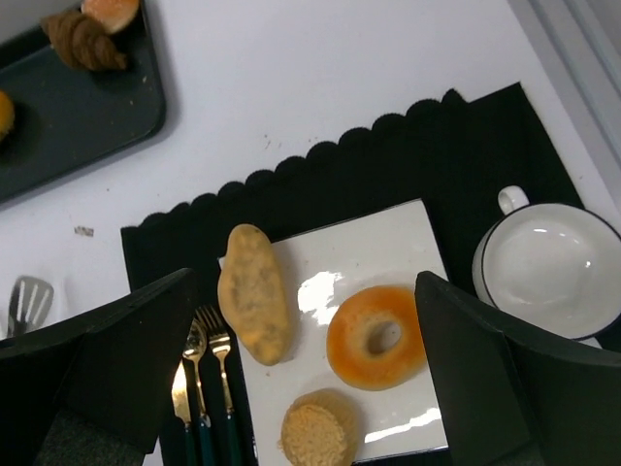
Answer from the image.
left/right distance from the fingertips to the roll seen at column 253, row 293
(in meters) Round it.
About 0.05m left, I think.
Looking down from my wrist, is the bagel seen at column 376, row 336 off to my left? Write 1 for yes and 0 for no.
0
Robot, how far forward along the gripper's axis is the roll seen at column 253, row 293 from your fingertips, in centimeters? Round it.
Looks like 10cm.
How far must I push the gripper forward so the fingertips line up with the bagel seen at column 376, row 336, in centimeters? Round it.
6cm more.
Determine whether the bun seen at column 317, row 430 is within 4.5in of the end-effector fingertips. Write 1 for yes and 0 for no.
0
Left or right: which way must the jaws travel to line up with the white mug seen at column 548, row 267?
The answer is right.
